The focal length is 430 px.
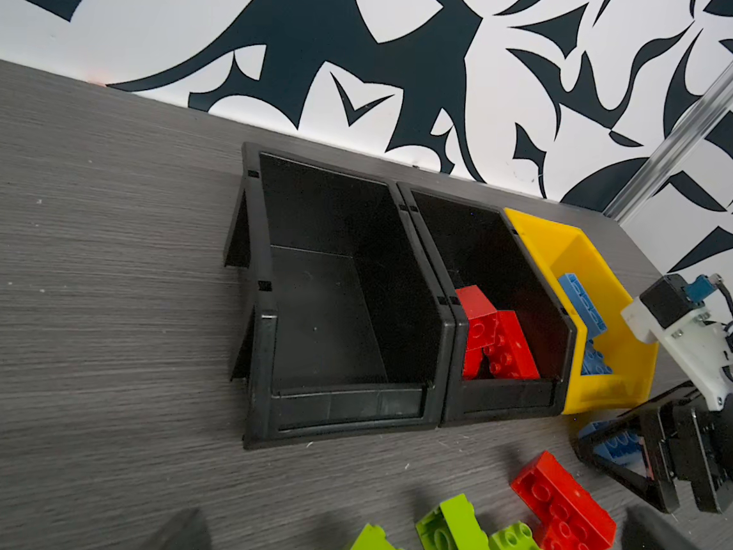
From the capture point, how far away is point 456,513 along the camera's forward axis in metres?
0.235

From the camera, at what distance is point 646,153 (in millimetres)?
760

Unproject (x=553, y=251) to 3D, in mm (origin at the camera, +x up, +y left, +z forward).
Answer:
(25, -209, 459)

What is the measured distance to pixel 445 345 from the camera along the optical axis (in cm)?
26.7

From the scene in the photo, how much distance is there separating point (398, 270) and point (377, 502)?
148 millimetres

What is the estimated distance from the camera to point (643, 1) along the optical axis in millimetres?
559

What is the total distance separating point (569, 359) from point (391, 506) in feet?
0.563

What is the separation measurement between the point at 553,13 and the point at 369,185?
0.392m

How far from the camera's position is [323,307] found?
343mm

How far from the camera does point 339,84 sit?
53.0 centimetres

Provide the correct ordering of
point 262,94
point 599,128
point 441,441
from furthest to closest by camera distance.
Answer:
1. point 599,128
2. point 262,94
3. point 441,441

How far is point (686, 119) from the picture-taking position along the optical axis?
726 millimetres

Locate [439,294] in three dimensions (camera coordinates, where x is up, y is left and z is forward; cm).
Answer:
(-1.2, -5.0, 28.1)

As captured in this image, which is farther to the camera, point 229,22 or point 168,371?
point 229,22

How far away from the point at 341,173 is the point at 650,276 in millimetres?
611

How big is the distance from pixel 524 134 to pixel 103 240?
0.576 meters

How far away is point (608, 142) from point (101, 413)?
78.7 centimetres

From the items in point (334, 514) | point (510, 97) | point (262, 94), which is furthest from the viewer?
point (510, 97)

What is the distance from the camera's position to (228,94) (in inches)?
19.89

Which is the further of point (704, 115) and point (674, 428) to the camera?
point (704, 115)

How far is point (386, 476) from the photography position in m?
0.269

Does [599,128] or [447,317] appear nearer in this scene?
[447,317]

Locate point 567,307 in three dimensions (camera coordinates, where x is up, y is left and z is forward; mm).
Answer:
(-25, -168, 339)
